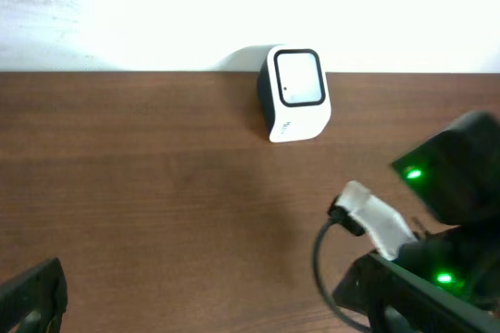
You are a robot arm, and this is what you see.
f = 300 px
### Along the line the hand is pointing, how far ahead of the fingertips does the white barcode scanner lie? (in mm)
375

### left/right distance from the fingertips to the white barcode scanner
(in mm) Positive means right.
+113

